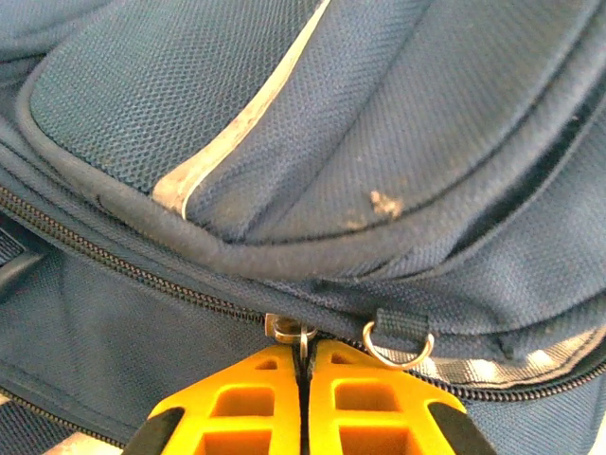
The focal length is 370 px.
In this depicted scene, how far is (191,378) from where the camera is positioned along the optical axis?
0.368 feet

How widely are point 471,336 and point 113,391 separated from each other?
107mm

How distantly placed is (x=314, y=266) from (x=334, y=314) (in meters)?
0.015

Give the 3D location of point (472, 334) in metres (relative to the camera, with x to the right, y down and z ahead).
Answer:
(0.038, 0.023, 0.081)

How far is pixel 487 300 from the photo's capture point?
2.99 inches

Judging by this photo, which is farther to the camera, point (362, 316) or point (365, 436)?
point (362, 316)

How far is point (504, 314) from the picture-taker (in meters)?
0.076

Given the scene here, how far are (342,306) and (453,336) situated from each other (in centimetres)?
2.5

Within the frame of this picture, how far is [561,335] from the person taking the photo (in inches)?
3.02

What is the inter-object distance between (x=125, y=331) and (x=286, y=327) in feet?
0.187

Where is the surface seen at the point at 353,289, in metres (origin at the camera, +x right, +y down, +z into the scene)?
(0.012, 0.013, 0.080)

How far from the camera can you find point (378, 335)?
79 mm

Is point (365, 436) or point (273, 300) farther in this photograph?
point (273, 300)

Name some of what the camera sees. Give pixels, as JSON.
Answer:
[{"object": "small metal ring", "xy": [398, 344]}]

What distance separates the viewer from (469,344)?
3.19 inches

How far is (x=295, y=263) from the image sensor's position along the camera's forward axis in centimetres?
7.3

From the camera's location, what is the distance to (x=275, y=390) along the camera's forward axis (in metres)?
0.070

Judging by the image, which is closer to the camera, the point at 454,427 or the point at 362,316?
the point at 454,427
